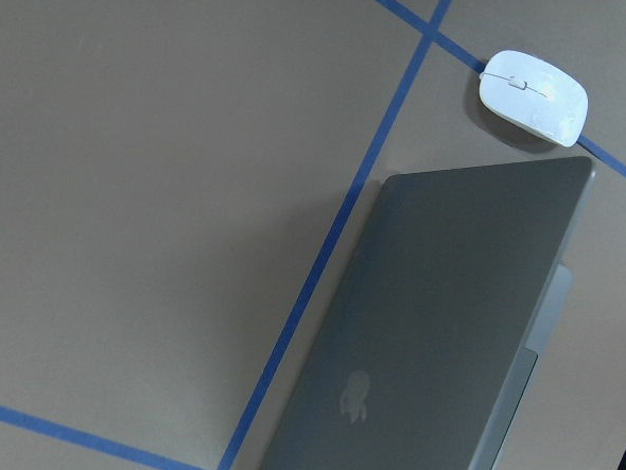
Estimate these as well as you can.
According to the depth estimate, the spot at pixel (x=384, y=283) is 13 inches from the camera.
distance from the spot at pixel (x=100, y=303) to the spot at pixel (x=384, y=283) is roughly 8 inches
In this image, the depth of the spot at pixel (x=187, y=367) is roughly 15 inches.
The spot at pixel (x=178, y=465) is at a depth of 15 inches.
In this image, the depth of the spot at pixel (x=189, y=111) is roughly 14 inches.
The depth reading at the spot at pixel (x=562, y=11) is 18 inches.
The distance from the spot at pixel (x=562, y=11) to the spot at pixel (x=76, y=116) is 17 inches.
